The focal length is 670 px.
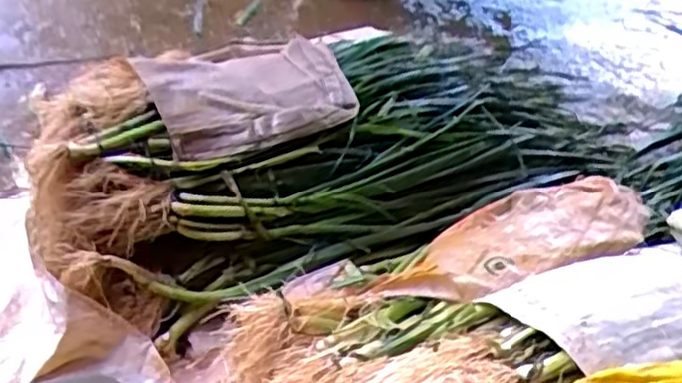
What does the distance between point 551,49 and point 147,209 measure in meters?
1.232

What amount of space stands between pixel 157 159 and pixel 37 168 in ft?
0.456

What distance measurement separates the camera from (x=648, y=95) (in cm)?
153.1

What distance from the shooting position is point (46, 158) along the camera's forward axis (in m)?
0.773

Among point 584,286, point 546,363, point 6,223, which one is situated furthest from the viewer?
point 6,223

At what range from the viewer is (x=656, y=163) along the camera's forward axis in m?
1.193

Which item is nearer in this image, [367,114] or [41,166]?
[41,166]

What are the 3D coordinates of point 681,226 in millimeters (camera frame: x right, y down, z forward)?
(450, 47, 885)

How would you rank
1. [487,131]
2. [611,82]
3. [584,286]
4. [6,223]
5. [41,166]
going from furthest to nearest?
[611,82] → [487,131] → [6,223] → [41,166] → [584,286]

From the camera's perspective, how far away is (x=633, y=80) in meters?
1.579

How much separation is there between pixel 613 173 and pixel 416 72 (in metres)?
0.379

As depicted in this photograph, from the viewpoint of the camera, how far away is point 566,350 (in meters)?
0.604

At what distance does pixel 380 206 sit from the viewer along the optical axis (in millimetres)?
913

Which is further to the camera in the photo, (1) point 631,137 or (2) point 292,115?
(1) point 631,137

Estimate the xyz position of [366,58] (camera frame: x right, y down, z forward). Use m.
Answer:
(0.041, -0.216, 1.086)

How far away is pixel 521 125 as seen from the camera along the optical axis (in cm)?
110.0

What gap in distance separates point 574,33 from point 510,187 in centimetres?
91.8

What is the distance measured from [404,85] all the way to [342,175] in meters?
0.231

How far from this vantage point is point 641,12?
6.075ft

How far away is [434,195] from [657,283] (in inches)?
13.35

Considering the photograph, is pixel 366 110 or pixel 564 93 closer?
pixel 366 110

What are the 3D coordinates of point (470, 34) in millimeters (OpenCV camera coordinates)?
(329, -400, 1706)

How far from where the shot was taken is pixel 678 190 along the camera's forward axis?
1.112 m
